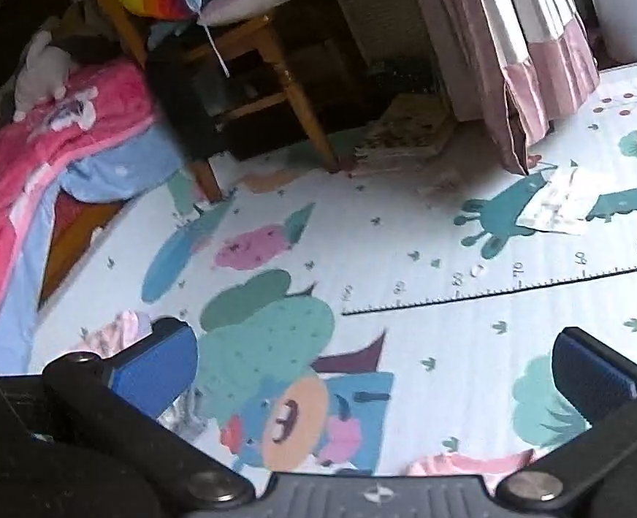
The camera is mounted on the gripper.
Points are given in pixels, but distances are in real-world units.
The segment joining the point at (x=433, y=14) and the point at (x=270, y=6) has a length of 386 mm.
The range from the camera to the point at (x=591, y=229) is 808 mm.
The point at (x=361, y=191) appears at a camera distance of 1218 mm.
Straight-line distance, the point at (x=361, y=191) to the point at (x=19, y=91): 1032 mm.
